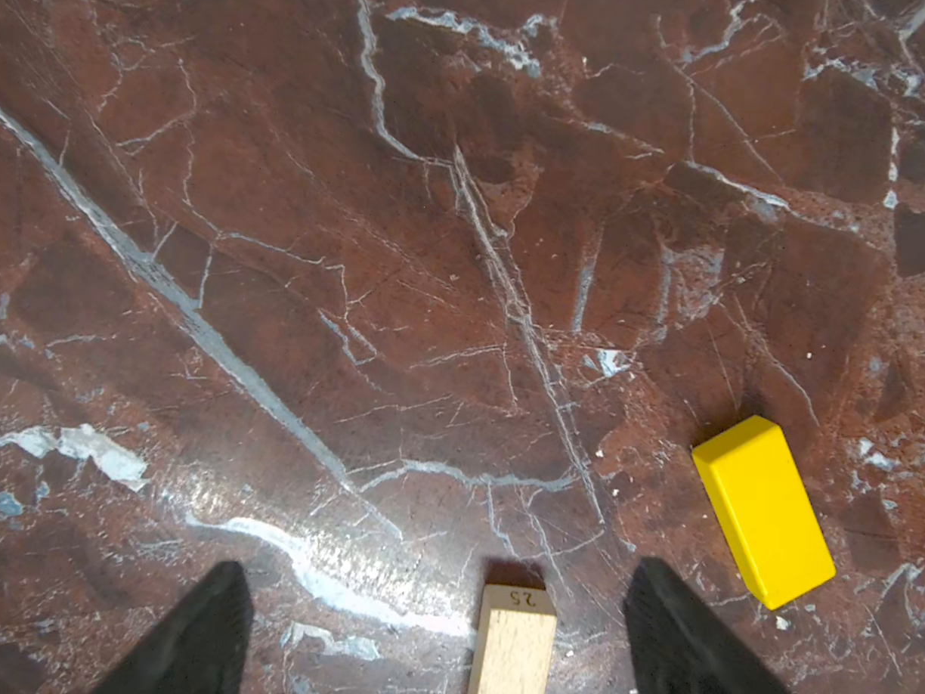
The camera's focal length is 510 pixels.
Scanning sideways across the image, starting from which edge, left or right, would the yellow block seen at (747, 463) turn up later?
left
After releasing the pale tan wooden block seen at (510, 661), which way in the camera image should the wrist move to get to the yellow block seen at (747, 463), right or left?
right
